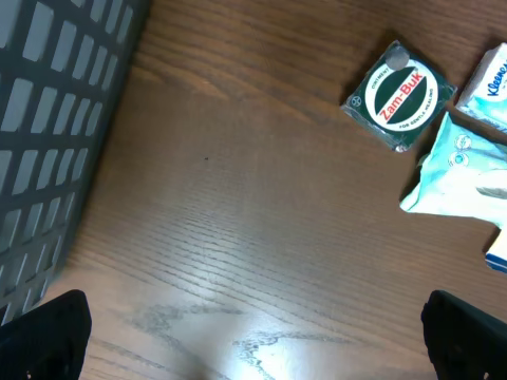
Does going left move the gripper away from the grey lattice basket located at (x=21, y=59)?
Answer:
Nope
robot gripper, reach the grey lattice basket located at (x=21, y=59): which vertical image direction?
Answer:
Up
